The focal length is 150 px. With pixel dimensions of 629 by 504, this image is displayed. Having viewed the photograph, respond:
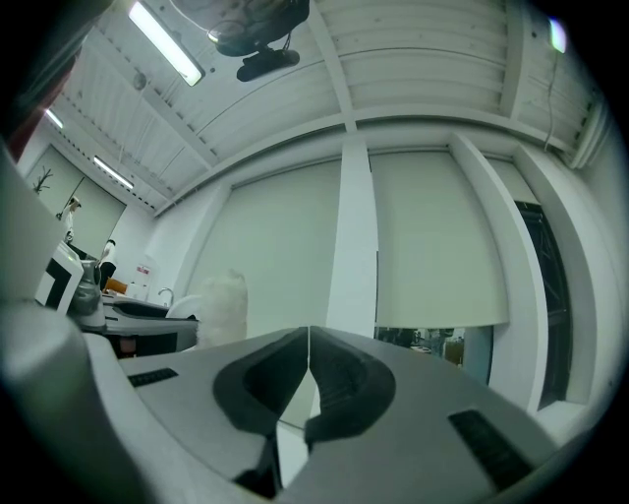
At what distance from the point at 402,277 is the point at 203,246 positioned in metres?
1.91

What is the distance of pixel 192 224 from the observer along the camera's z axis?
4.984 feet

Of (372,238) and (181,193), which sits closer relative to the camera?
(372,238)

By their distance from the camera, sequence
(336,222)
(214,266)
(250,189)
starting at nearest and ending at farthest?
1. (336,222)
2. (214,266)
3. (250,189)

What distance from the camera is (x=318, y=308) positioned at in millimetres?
808

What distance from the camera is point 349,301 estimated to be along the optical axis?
61.2 cm

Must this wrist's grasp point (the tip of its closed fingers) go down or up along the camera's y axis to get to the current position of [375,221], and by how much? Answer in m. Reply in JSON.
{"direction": "up", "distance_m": 0.218}

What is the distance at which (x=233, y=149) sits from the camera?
1547 mm

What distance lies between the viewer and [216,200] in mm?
1621

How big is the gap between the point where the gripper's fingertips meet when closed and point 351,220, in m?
0.74

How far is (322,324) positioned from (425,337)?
1.740 ft

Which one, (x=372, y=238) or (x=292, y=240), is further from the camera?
(x=292, y=240)

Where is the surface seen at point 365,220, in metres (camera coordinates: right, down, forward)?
(0.284, -0.174, 0.749)

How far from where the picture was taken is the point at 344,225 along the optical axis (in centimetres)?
78.0

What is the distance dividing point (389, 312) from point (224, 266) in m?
1.32

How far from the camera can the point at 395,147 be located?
108.5 cm

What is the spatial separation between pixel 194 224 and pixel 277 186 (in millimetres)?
1115

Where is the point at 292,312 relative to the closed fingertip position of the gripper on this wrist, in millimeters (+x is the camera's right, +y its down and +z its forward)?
(-110, 302, 744)

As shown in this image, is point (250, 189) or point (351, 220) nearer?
point (351, 220)

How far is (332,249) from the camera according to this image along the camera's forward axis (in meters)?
0.93

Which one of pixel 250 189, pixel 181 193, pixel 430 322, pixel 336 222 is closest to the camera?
pixel 430 322

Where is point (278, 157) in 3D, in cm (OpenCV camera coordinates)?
(-35.3, -103.1, 139.2)

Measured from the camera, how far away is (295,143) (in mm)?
1384

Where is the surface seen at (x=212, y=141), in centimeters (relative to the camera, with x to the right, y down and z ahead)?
(-128.5, -146.0, 142.6)

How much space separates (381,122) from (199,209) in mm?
2341

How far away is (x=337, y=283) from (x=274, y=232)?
0.73m

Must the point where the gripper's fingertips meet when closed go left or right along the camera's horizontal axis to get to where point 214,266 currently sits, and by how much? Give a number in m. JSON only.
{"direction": "left", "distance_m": 0.932}
